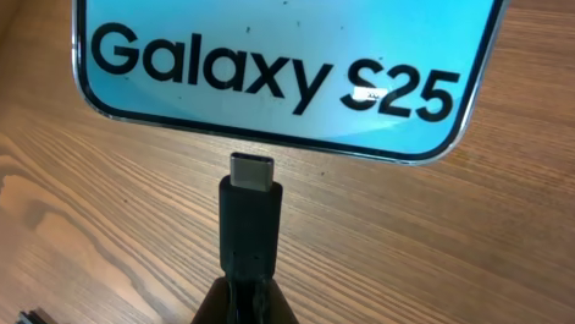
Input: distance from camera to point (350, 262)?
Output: 37.2 centimeters
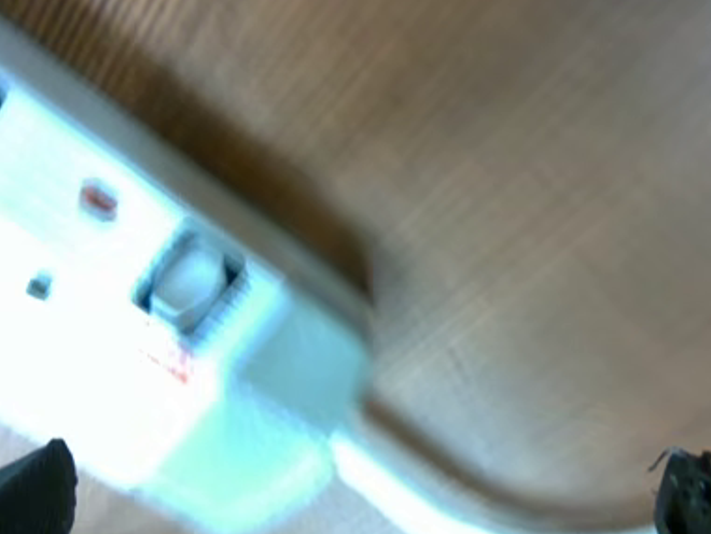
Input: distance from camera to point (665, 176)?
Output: 12.3 centimeters
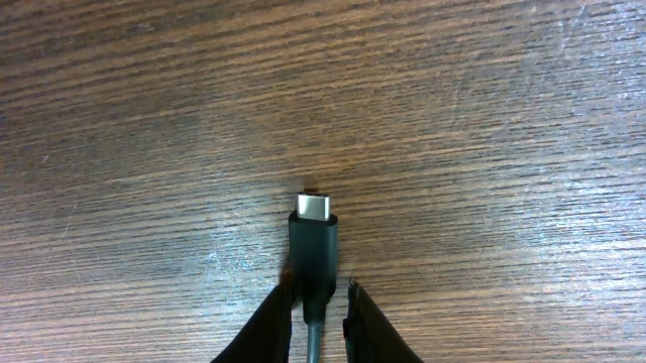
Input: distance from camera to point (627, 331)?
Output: 9.3 centimeters
